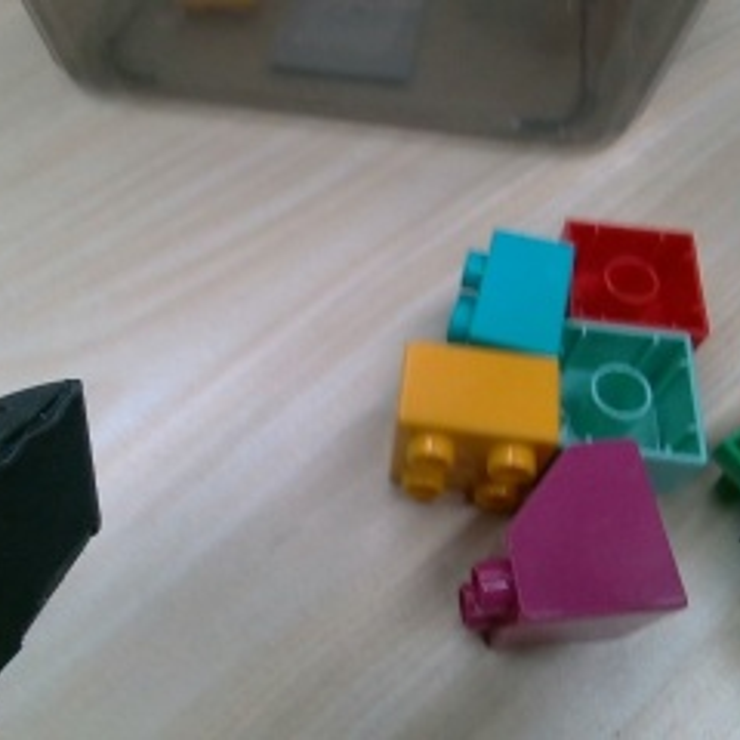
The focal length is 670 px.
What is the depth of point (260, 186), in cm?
20.6
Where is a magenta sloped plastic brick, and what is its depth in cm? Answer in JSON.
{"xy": [581, 547], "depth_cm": 11.9}
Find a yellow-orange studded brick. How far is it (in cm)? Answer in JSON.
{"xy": [476, 411], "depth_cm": 13.2}
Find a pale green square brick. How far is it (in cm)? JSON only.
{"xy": [630, 399], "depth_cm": 15.1}
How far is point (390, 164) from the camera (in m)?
0.211
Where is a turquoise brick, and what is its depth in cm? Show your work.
Pixel: (519, 288)
Opposite edges: (480, 287), (565, 296)
Span in the image = √((565 − 480)² + (296 − 287)²) = 85 px
True span ≈ 1.9 cm
Depth = focal length × true span ÷ span in the image = 670 × 1.9 ÷ 85 = 15.0 cm
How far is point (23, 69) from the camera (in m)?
0.235
